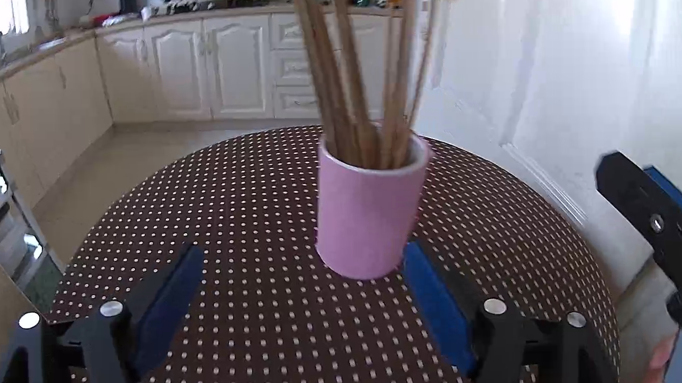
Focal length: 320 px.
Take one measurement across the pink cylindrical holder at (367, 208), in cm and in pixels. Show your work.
Real span ≈ 7.4 cm
Edge pixels: (318, 205), (417, 207)
Span in the image = √((417 − 318)² + (207 − 205)²) = 99 px
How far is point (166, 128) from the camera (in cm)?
198.5
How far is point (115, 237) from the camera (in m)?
0.282
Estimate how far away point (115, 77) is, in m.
1.771
